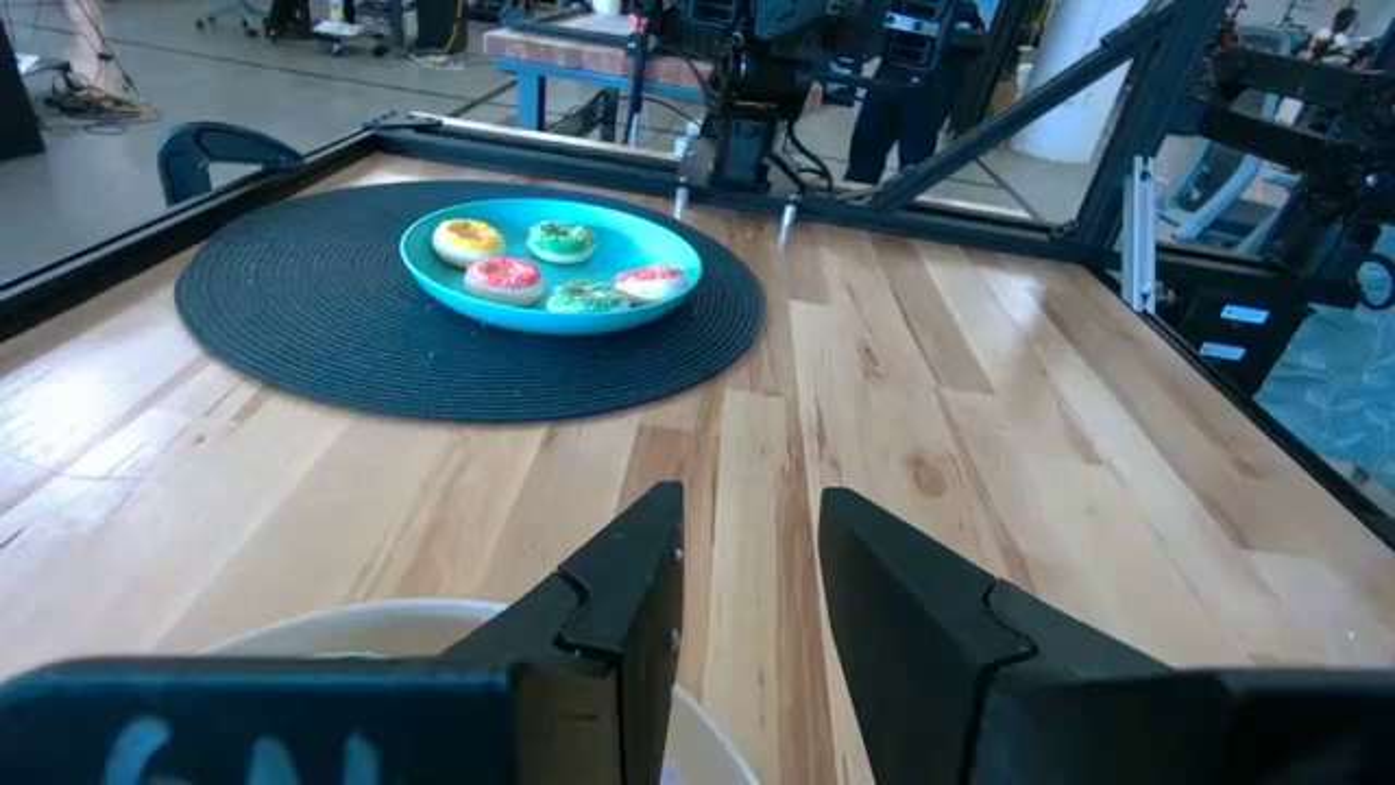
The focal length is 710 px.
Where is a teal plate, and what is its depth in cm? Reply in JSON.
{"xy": [637, 243], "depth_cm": 54.7}
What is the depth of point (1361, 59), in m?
0.676
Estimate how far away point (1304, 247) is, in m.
0.732
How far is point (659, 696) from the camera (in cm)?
7.9
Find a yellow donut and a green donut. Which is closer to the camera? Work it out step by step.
Yellow donut: at (467, 240), depth ≈ 49.3 cm
Green donut: at (583, 295), depth ≈ 44.0 cm
Depths: 44.0 < 49.3
Answer: green donut
